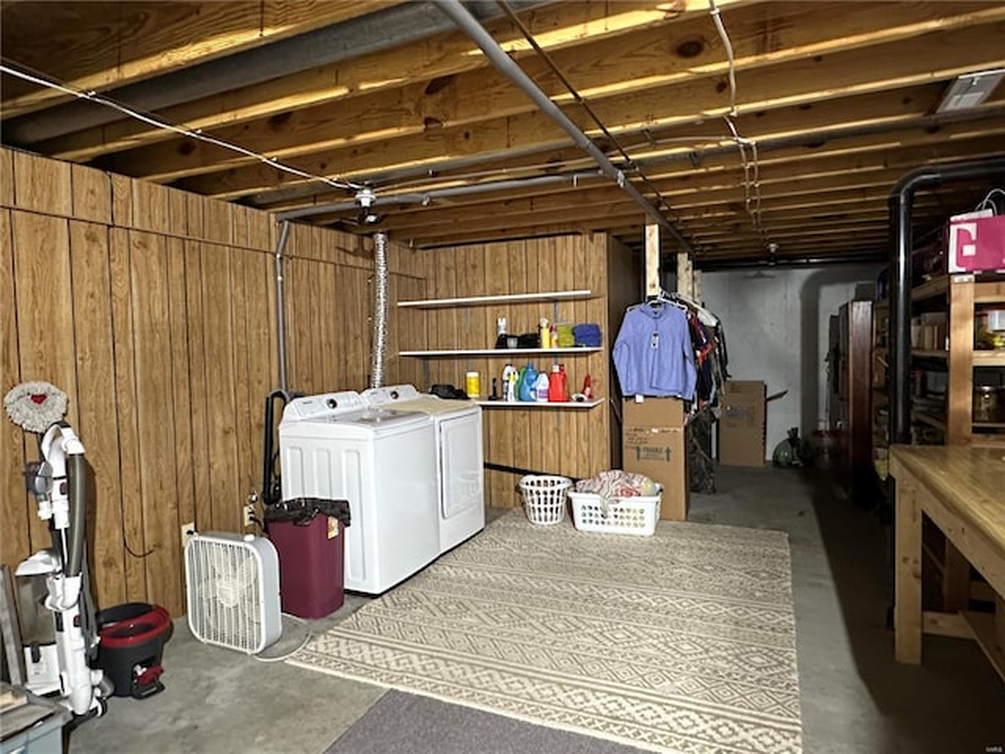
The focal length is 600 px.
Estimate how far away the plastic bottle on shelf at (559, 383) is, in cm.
478.5
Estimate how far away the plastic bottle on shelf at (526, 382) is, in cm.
486.3
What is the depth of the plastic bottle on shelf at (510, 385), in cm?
493.0
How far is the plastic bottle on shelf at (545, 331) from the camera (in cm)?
480.9
